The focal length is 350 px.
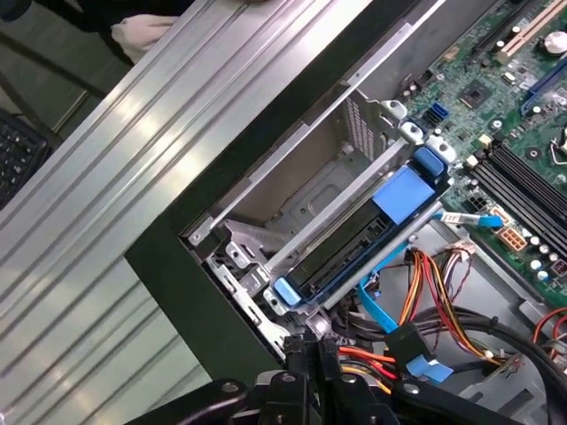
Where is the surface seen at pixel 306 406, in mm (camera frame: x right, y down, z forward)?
(6, 52, 96)

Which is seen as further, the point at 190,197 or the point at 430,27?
the point at 430,27

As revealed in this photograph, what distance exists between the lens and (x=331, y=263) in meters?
0.20

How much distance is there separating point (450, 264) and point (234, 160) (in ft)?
0.68

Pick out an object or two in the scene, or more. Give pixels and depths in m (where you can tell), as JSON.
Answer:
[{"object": "disk", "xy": [349, 243], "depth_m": 0.197}, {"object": "wires", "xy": [435, 287]}]

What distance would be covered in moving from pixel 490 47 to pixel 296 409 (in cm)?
35.3

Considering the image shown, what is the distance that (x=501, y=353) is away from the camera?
0.900 feet

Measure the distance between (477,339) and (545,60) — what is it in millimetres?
249

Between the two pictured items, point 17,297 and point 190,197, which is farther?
point 17,297

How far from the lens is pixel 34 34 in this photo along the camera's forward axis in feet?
4.87

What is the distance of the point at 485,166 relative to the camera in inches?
11.82

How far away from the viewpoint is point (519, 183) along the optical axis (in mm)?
294

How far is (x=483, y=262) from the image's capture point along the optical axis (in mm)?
307

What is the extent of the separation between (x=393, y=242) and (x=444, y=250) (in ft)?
0.47

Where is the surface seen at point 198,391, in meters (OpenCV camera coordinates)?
(-0.025, 0.052, 0.103)

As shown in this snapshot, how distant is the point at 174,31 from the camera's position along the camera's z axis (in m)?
0.42

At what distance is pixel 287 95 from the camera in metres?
0.19

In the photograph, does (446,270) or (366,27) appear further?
(446,270)
